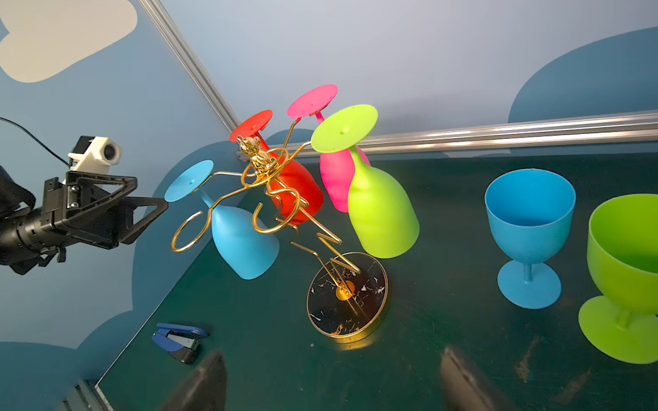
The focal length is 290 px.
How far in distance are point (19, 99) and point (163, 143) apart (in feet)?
0.94

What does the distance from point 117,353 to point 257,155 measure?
76.1 cm

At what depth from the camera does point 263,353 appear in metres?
0.53

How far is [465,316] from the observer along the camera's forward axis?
425mm

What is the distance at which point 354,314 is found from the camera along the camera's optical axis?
19.04 inches

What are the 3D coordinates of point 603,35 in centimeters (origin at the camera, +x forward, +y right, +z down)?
(40.3, 38.8, -22.4)

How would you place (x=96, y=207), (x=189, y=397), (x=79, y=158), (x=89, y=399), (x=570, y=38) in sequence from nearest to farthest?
(x=189, y=397)
(x=96, y=207)
(x=79, y=158)
(x=570, y=38)
(x=89, y=399)

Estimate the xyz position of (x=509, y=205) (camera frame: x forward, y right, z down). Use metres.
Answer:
(0.364, 0.226, -0.001)

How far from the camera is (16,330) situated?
0.61m

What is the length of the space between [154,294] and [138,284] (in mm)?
52

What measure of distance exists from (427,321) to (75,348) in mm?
811

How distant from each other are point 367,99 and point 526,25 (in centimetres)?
30.9

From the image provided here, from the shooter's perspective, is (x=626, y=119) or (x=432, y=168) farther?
(x=432, y=168)

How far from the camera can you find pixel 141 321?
800mm

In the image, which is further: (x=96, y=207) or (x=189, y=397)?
(x=96, y=207)

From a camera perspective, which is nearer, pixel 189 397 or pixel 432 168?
pixel 189 397

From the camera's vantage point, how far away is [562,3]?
398 mm

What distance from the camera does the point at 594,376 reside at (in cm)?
32.8

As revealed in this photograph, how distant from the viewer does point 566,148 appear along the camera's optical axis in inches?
20.48

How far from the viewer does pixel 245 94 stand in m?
0.84

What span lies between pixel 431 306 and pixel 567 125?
36.3cm

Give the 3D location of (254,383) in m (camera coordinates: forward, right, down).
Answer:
(0.500, -0.127, 0.284)

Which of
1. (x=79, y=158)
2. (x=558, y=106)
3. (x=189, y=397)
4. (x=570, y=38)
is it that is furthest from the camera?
(x=558, y=106)
